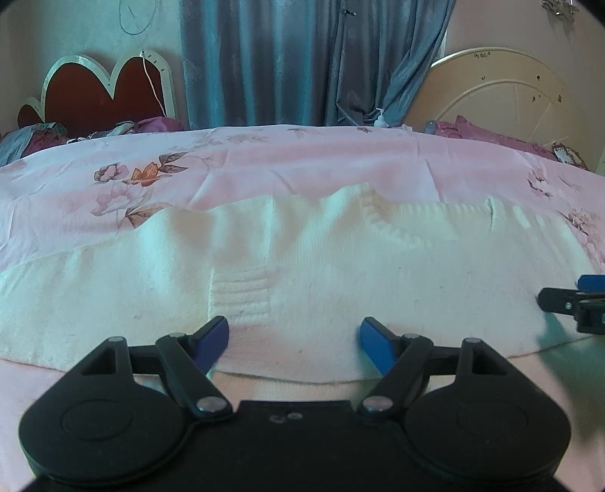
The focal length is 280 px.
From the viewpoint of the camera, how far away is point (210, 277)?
0.181m

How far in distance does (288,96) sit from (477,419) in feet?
4.845

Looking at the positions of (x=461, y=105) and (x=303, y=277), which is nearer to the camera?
(x=303, y=277)

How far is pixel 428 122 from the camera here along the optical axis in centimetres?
131.2

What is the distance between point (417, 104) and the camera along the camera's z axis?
1.248 metres

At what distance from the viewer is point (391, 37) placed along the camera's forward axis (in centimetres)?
101.6

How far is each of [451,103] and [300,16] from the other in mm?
932

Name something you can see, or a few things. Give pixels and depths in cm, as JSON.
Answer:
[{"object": "pink flowered bedsheet", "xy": [303, 159], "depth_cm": 30.1}, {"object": "pump bottle", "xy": [381, 119], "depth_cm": 119.1}, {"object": "cream round headboard", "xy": [503, 91], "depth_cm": 109.5}, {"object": "white knitted sweater", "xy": [340, 257], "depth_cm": 19.5}, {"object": "red heart-shaped headboard", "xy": [98, 98], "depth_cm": 115.3}]

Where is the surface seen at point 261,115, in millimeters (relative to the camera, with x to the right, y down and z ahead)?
(-183, -732, 1321)

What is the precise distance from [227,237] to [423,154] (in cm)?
27.3

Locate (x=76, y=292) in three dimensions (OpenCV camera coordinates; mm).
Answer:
(-172, 27, 169)

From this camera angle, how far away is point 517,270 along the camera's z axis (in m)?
0.183

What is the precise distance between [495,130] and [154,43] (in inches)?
79.63

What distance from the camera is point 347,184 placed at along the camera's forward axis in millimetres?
262

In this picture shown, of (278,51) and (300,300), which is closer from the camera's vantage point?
(300,300)

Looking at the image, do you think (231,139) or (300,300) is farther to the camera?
(231,139)

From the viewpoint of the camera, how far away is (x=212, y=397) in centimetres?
6.3

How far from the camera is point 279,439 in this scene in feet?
0.164
